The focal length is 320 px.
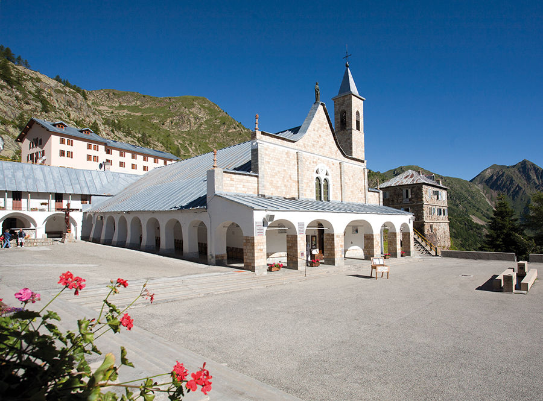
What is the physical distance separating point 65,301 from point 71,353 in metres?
7.90

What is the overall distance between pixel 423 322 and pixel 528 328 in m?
2.61

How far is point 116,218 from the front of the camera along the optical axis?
2808cm

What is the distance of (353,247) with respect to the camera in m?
26.3

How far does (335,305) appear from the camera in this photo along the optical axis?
10617 mm

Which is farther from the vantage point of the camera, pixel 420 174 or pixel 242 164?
pixel 420 174

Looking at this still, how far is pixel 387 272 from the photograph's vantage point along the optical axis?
57.3 feet

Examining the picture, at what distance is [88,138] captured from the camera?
49.4 meters

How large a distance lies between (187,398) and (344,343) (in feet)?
13.4

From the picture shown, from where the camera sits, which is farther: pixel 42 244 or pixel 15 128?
pixel 15 128

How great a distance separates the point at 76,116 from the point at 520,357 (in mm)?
91071

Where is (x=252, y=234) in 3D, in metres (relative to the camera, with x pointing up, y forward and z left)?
(-1.62, 15.08, 0.89)

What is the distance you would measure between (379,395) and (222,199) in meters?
12.6

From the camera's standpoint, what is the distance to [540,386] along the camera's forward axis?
5344 millimetres

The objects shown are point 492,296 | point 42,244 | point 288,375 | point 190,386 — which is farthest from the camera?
point 42,244

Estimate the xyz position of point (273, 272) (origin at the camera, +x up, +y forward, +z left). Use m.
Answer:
(-3.61, 16.12, -0.11)

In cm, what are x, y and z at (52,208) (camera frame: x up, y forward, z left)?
(-84, 3444, 2357)

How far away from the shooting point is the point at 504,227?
3872cm

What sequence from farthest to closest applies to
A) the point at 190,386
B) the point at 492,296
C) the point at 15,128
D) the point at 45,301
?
the point at 15,128 → the point at 492,296 → the point at 45,301 → the point at 190,386

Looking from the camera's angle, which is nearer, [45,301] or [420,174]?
[45,301]

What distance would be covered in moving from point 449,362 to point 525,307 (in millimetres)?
6958

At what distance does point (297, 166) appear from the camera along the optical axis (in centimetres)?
2109

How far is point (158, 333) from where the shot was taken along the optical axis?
294 inches
